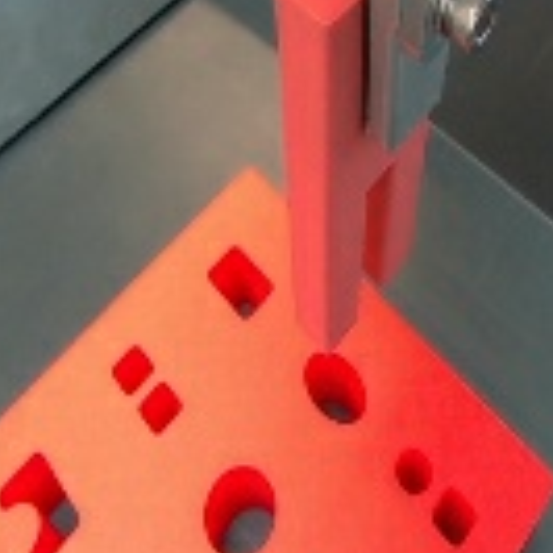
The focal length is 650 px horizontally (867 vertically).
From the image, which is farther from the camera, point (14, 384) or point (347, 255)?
point (14, 384)

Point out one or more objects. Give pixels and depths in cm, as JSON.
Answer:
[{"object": "peg", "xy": [343, 135], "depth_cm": 13.7}]

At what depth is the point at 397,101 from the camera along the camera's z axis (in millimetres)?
131

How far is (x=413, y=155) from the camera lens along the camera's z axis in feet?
0.560

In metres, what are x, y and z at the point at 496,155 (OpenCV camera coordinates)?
(0.157, -0.064, 0.446)

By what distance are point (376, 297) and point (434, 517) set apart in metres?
0.093

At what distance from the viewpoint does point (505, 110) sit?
417mm

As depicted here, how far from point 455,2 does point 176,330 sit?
28.4cm

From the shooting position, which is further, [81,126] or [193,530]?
[81,126]

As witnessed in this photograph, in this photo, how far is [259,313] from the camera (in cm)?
37.1

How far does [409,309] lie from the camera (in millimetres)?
420

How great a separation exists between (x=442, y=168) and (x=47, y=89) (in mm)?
307

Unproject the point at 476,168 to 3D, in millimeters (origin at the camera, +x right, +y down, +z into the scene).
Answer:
(146, -59, 460)

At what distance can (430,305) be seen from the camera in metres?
0.420

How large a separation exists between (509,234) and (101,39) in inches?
13.36

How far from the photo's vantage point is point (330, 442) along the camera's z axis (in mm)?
336

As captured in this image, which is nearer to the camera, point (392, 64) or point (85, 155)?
point (392, 64)

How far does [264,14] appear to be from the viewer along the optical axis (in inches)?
21.51
